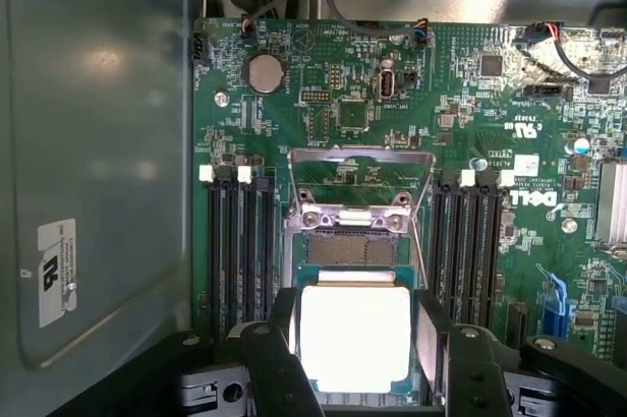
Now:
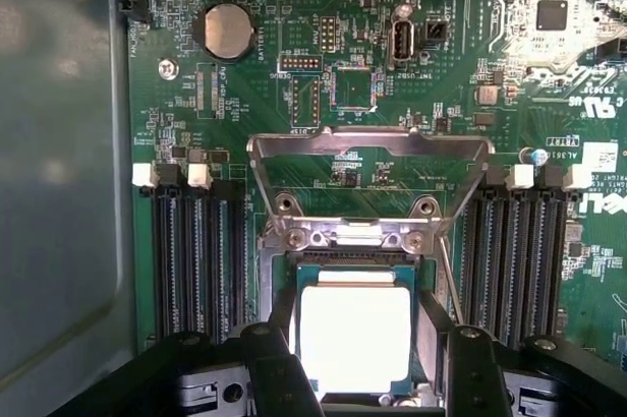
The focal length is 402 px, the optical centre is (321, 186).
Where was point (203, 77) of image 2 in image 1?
[246, 105]
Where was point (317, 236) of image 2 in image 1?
[325, 218]
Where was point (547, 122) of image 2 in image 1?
[489, 140]
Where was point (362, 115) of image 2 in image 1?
[359, 133]
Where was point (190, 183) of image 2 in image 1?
[239, 179]
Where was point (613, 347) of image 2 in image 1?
[537, 302]
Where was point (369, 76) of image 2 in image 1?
[364, 106]
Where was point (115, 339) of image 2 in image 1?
[180, 290]
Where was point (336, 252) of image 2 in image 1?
[338, 230]
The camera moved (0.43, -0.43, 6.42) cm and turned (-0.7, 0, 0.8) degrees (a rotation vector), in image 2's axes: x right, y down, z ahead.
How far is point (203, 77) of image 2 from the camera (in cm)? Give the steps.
Same point in image 1: (246, 105)
Lens distortion: small
With the camera's turn undone = (246, 105) rotated by (0.7, 0, -0.8) degrees = (245, 101)
Parallax in x = 245 - 203 = 42 px
Pixels from centre = 245 - 321 = -76 px
Depth = (focal length * move right - pixels from centre * move ahead) / parallax = (402 * 0.43 - (-76) * 6.42) / 42 = (172.86 - (-487.92)) / 42 = 660.78 / 42 = 15.7 cm
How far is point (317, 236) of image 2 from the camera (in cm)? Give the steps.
Same point in image 1: (325, 218)
Lens distortion: small
With the camera's turn undone = (325, 218) rotated by (0.7, 0, -0.8) degrees = (325, 213)
Parallax in y = 213 - 236 = -23 px
Pixels from centre = 213 - 186 = 27 px
Depth = (focal length * move down - pixels from centre * move ahead) / parallax = (402 * (-0.43) - 27 * 6.42) / (-23) = (-172.86 - 173.34) / (-23) = -346.2 / (-23) = 15.1 cm
